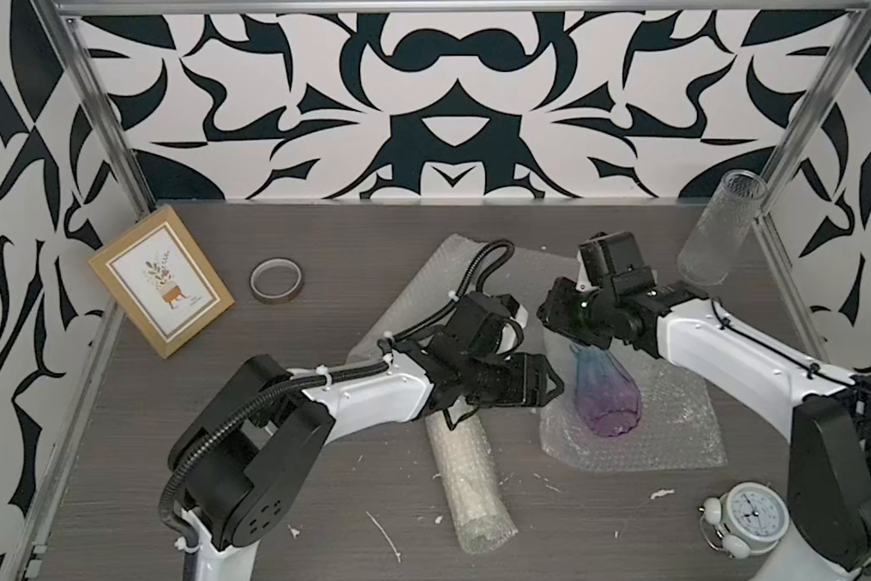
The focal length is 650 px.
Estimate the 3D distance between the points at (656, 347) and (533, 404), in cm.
19.5
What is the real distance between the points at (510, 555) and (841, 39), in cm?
91.2
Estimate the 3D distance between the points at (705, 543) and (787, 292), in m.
0.543
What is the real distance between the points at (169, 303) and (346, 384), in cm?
53.9
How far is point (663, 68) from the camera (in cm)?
105.6
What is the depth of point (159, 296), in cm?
99.9
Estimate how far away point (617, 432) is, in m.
0.915
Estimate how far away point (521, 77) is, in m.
1.066
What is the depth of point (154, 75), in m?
1.055
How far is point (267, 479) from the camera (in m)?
0.493
